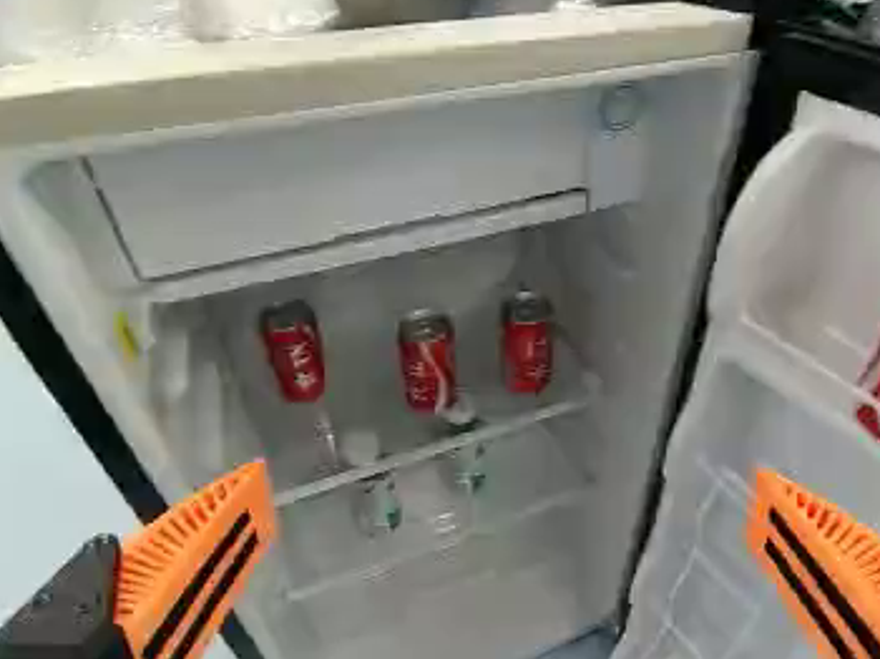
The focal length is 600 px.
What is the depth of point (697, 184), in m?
0.446
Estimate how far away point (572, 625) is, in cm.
85.9
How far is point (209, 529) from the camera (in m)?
0.143
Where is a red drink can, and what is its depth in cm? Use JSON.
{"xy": [526, 310], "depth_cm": 62.5}
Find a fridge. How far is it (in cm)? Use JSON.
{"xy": [800, 169], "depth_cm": 35.3}
